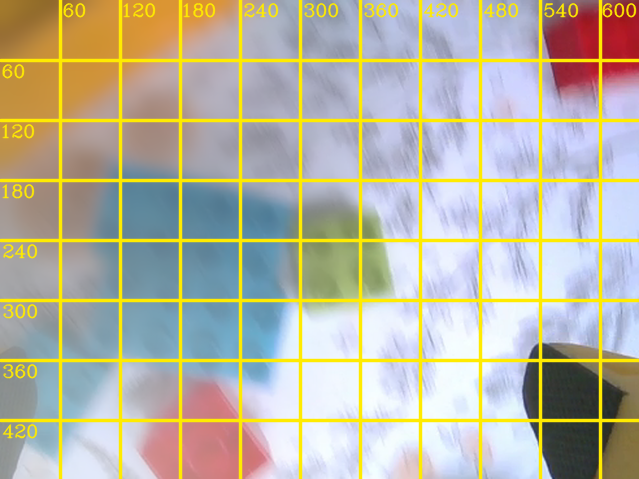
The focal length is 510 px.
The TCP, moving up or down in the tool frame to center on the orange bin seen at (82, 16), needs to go 5 cm up.
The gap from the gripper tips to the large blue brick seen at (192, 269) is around 8 cm.
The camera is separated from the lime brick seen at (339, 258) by 17 cm.
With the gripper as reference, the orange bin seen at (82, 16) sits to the left.
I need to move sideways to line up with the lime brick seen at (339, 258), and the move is 2 cm right.
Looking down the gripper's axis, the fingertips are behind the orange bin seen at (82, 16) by 9 cm.
